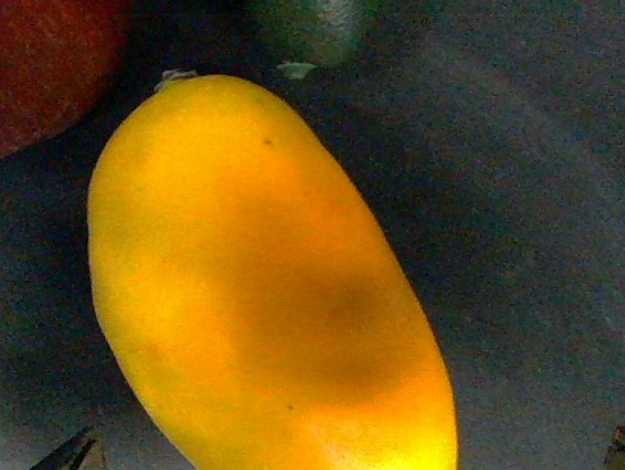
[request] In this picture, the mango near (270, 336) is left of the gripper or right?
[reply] Left.
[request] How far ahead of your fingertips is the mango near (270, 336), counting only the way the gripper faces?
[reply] 1.0 centimetres.
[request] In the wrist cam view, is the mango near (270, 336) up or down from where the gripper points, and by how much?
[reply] 1.4 centimetres up.
